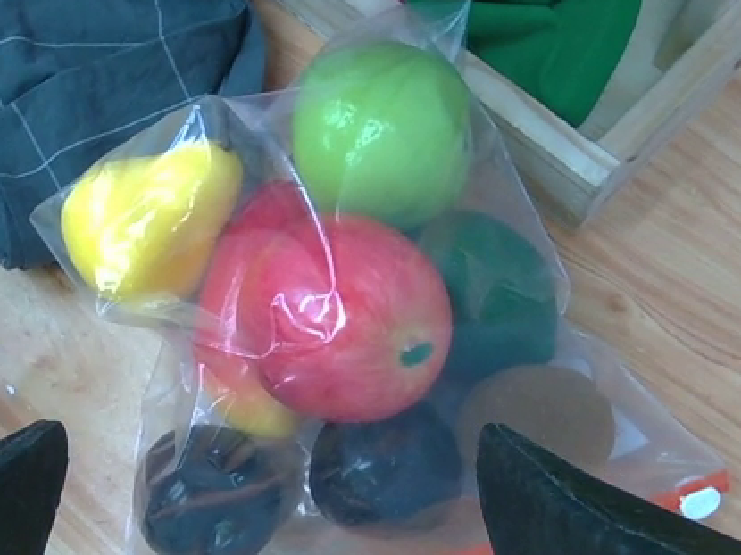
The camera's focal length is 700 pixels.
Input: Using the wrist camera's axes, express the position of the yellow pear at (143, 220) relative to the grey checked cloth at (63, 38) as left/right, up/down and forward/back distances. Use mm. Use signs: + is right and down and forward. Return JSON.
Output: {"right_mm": 67, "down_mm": 120, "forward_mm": -96}
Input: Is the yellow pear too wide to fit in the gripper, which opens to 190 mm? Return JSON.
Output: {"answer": false}
